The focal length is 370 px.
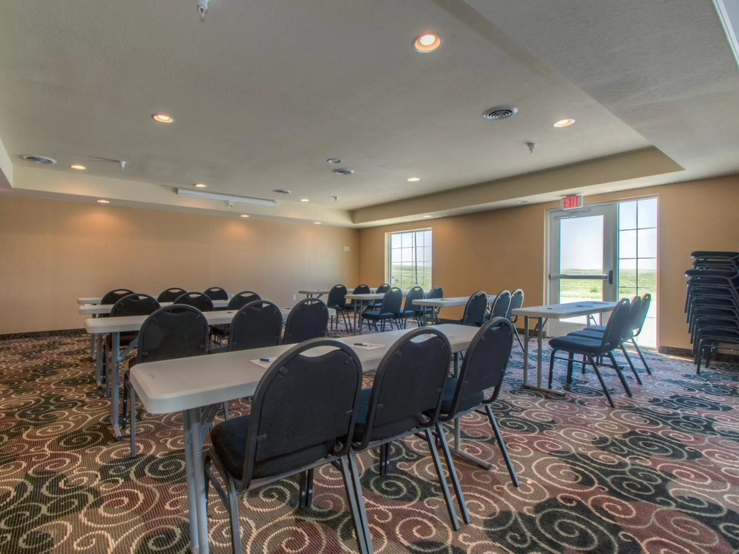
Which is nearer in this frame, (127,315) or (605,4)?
(605,4)

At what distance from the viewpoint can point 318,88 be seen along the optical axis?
2.98m

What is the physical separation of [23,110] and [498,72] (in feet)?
13.7

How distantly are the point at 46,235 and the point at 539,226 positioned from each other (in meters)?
8.46

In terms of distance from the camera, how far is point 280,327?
295 centimetres

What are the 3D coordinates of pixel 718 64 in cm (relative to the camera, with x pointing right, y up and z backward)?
(207, 126, -227)

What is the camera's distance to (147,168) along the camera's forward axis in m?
5.40

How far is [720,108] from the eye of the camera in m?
2.87

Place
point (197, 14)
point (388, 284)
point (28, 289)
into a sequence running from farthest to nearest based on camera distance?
1. point (388, 284)
2. point (28, 289)
3. point (197, 14)

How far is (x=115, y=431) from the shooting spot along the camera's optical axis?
2452 mm

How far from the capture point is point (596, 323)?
5709mm

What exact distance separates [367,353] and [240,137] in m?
3.36

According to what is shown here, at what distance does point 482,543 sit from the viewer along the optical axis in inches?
61.3

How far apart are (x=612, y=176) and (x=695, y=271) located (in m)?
1.51

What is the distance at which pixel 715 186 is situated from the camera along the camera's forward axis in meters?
4.78

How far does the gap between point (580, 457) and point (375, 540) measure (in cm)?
147

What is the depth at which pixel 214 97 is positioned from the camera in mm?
3118

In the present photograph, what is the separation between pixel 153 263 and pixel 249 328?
18.5ft

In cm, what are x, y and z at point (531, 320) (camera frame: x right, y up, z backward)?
(305, -83, -713)

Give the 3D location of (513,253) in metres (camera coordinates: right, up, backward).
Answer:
(2.63, 0.44, -6.91)

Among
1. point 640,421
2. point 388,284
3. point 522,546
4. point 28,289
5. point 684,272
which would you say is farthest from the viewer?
point 388,284

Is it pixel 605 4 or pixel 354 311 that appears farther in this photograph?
pixel 354 311
